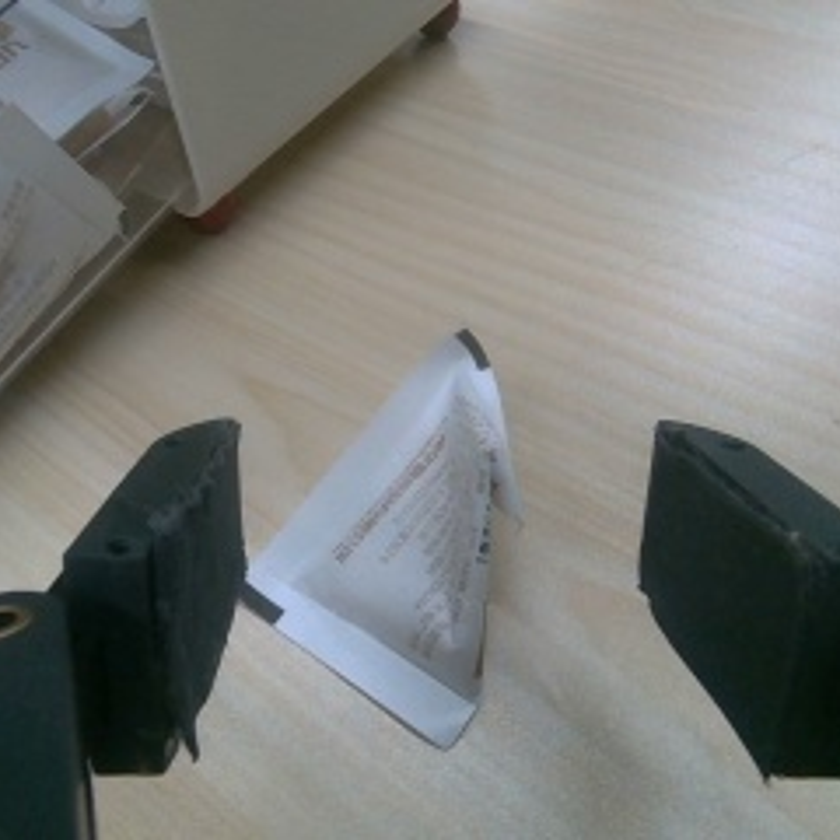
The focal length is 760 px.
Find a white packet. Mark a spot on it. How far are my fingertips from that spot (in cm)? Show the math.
Where the fingertips would meet: at (433, 464), depth ≈ 11.2 cm
White packet: at (365, 579), depth ≈ 14.1 cm
Ahead = object depth - fingertip depth = 14.1 - 11.2 = 2.9 cm
Right of the fingertips ≈ -1.0 cm
Down from the fingertips ≈ 2.3 cm
Total distance = sqrt(ahead^2 + right^2 + down^2) = sqrt(2.9^2 + (-1.0)^2 + 2.3^2) = 3.8 cm
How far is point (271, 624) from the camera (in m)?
0.141
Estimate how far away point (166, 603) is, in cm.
7.1
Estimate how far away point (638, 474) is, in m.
0.156
